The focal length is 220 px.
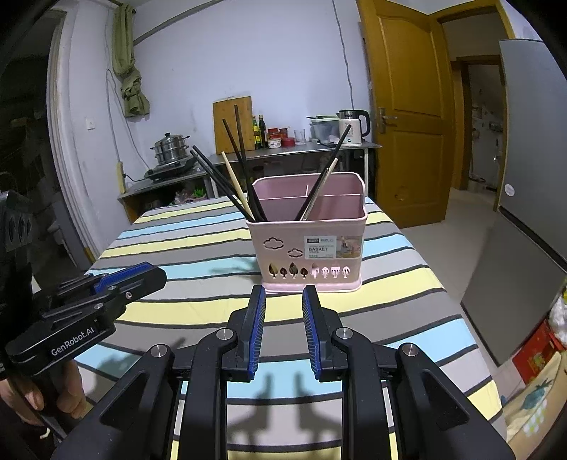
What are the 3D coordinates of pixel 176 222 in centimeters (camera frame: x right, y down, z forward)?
(-30.0, -4.1, 57.0)

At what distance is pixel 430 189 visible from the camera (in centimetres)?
151.2

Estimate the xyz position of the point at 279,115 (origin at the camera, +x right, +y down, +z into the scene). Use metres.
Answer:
(-0.020, -0.941, 1.503)

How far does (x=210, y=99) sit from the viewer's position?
139.8 centimetres

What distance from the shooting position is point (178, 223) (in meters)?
0.563

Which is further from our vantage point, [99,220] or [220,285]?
[99,220]

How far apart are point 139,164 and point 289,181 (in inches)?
68.62

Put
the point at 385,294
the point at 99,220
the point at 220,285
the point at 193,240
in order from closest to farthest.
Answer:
the point at 385,294
the point at 220,285
the point at 193,240
the point at 99,220

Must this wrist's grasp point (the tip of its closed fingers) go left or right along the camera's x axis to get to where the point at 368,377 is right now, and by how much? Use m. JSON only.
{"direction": "right", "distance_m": 0.026}

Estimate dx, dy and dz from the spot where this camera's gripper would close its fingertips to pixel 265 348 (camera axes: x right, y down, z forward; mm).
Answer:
(-20, 90, 94)

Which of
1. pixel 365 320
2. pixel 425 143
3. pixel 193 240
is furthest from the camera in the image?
pixel 425 143

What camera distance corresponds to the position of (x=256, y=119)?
1.499 meters

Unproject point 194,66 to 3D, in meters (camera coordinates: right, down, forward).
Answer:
(-0.695, -1.360, 1.231)

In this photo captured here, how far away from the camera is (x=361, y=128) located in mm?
1201

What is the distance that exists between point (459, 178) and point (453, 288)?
7.027 feet

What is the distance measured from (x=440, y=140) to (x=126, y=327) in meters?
2.068

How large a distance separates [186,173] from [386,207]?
146.5 centimetres

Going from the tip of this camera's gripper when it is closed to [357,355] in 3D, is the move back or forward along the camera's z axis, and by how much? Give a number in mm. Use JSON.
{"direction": "back", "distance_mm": 64}

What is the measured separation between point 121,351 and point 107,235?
4.333 feet

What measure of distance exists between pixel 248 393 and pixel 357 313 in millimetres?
158

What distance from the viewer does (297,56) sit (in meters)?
1.257

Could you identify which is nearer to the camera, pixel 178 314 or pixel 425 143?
pixel 178 314

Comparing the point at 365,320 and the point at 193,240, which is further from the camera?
the point at 193,240

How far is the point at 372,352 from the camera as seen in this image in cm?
6.6

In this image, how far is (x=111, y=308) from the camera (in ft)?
0.329

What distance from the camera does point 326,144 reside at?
134.3 cm

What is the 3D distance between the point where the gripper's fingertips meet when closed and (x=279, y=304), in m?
0.162
